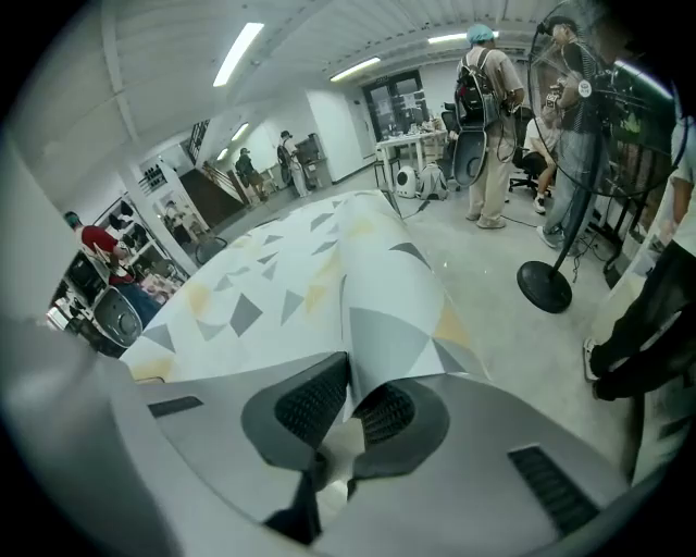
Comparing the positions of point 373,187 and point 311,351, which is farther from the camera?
point 373,187

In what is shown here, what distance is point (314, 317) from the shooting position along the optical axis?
236 mm

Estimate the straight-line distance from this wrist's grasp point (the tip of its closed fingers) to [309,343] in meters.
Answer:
0.12

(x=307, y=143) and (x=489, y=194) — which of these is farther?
(x=307, y=143)

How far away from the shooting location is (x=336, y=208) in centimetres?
53.8

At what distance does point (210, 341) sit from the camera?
0.811 ft

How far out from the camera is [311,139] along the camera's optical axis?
3230 millimetres

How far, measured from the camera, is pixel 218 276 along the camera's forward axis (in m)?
0.41

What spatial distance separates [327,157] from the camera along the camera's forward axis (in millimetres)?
3467

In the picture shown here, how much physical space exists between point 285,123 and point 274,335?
5129 millimetres

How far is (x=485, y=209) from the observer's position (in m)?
1.10

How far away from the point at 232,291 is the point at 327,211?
0.38 m

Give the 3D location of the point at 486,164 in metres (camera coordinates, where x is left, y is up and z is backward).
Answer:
(-0.980, 0.768, -0.847)

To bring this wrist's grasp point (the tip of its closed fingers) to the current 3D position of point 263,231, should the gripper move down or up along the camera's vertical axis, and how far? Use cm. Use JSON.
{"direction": "up", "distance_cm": 21.3}

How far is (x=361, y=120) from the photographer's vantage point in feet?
12.51

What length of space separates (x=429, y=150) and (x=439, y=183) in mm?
2362

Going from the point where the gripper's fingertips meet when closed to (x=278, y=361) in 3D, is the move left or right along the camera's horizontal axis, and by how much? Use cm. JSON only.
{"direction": "left", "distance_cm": 8.9}

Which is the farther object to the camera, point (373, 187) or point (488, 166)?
point (373, 187)

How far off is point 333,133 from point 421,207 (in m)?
3.32

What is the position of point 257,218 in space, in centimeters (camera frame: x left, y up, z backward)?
(220.9, 129.2, -354.3)

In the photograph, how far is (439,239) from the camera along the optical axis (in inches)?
50.02

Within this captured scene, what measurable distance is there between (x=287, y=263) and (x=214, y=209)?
6.06m

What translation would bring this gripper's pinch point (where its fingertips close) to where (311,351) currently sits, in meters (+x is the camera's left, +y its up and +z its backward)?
(0.043, -0.051, -0.093)

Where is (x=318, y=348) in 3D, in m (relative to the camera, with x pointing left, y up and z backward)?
(0.041, -0.100, -0.201)

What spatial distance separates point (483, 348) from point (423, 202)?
172.8 centimetres

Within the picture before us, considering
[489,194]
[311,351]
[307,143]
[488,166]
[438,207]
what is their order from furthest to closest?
[307,143]
[438,207]
[489,194]
[488,166]
[311,351]

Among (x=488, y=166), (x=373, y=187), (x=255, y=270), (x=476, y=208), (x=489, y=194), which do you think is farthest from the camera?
(x=373, y=187)
